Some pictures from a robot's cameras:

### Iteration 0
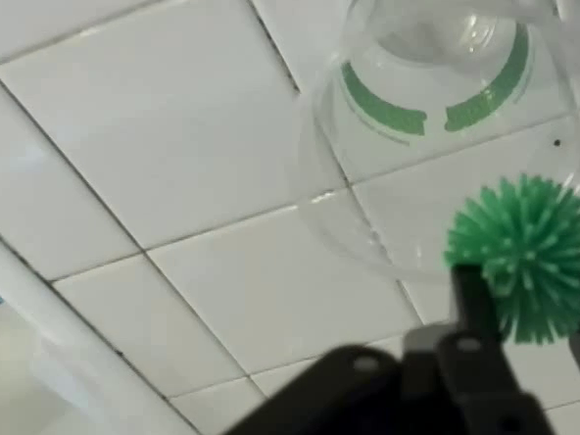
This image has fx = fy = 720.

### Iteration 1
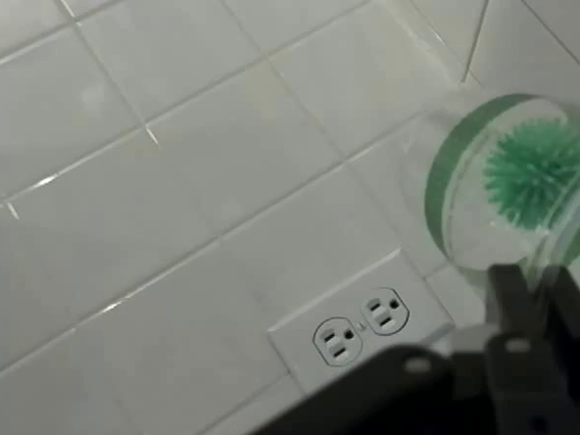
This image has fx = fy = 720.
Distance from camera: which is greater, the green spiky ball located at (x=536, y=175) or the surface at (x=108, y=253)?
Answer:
the surface at (x=108, y=253)
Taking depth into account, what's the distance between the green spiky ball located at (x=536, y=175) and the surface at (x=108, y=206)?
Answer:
428 millimeters
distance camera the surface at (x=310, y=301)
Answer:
520 millimeters
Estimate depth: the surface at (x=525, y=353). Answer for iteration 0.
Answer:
415 millimeters
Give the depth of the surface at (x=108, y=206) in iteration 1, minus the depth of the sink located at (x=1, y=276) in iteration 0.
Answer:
171 millimeters
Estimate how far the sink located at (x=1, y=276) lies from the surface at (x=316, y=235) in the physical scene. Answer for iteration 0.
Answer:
162 millimeters
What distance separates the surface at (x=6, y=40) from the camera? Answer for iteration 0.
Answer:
308 millimeters
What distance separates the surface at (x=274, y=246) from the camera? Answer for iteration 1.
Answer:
539 millimeters
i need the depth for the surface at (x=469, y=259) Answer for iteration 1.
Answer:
190 millimeters
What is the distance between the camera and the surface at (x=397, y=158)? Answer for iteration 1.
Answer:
560 millimeters
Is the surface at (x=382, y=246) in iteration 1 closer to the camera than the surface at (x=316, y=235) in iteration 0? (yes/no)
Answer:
no
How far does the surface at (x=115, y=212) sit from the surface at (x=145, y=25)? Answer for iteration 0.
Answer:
101 millimeters
